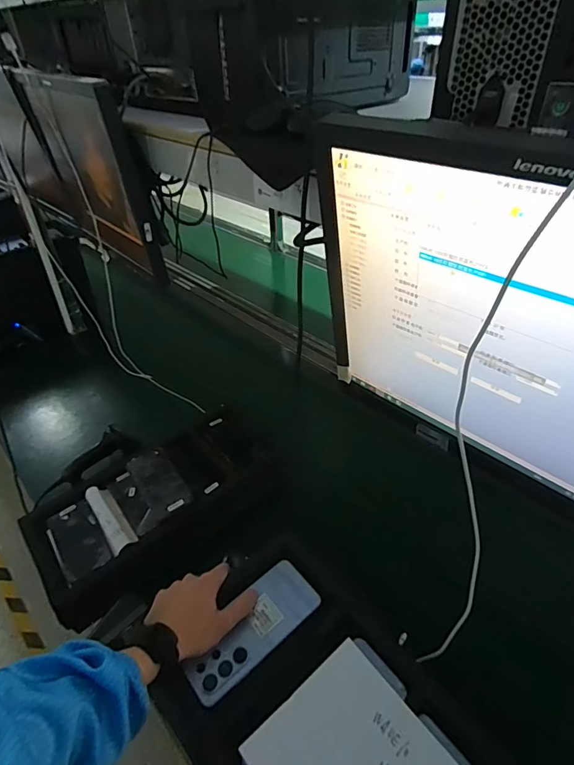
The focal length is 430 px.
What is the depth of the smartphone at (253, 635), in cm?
51.1
